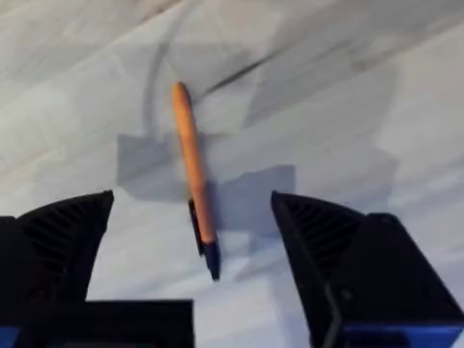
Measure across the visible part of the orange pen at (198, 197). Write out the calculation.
Real size ≈ 14.7 cm
Opposite edges: (177, 83), (214, 279)
Size in the image = √((214 − 177)² + (279 − 83)²) = 199 px
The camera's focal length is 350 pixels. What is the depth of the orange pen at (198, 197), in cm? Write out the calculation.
Distance = focal length × real size ÷ size in the image = 350 × 14.7 ÷ 199 = 25.9 cm
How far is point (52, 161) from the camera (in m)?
0.270
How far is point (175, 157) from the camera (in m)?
0.256
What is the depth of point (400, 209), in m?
0.243
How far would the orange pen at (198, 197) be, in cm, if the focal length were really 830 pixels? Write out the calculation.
Distance = focal length × real size ÷ size in the image = 830 × 14.7 ÷ 199 = 61.3 cm
